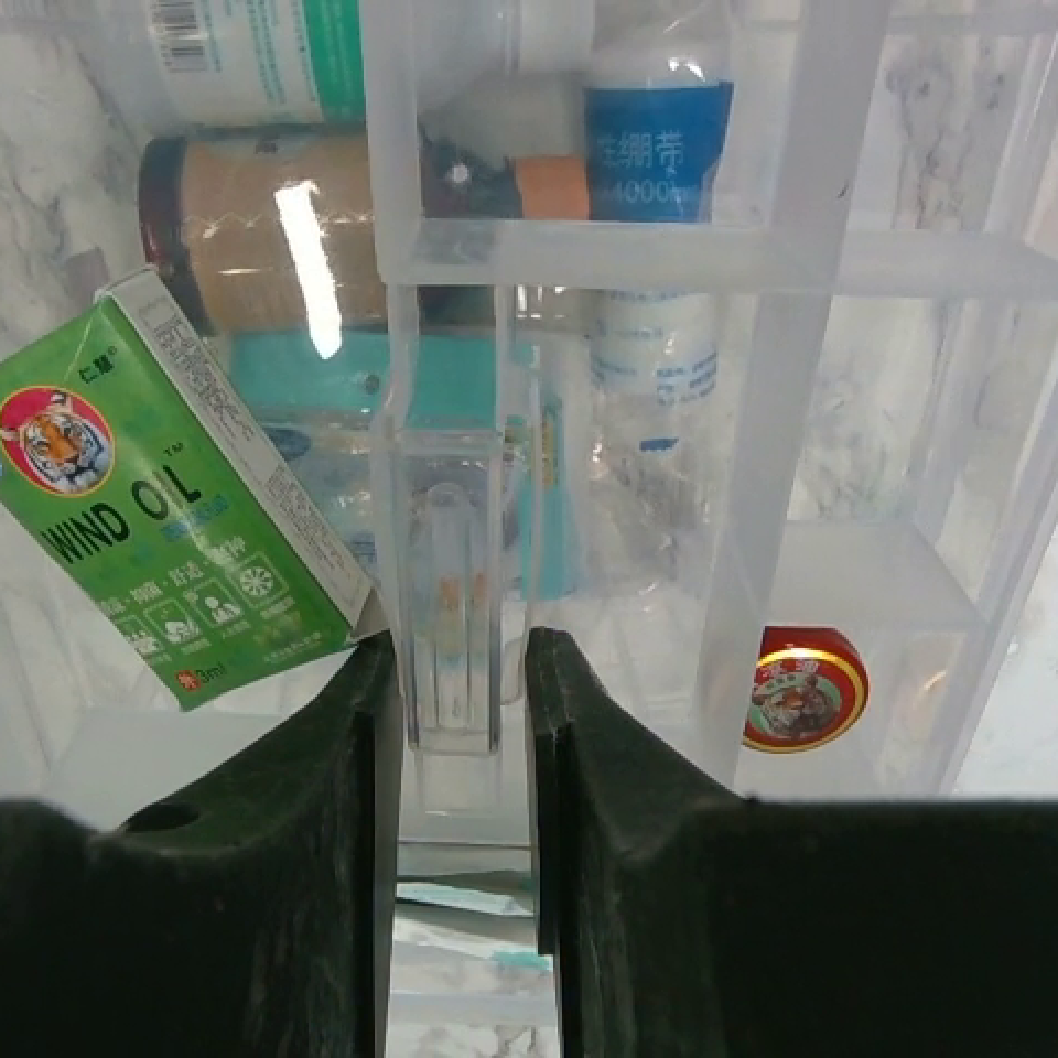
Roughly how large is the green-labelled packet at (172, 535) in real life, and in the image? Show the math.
Actual size ≈ 5.5 cm
Opposite edges: (37, 342), (270, 674)
Apparent size = √((270 − 37)² + (674 − 342)²) = 406 px
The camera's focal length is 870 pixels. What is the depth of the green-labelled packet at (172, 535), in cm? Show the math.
Depth = focal length × actual size / apparent size = 870 × 5.5 / 406 = 11.8 cm
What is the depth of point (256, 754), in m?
0.090
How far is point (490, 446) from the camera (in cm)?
11.9
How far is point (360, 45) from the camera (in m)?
0.170
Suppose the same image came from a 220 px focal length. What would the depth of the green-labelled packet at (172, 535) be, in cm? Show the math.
Depth = focal length × actual size / apparent size = 220 × 5.5 / 406 = 3.0 cm
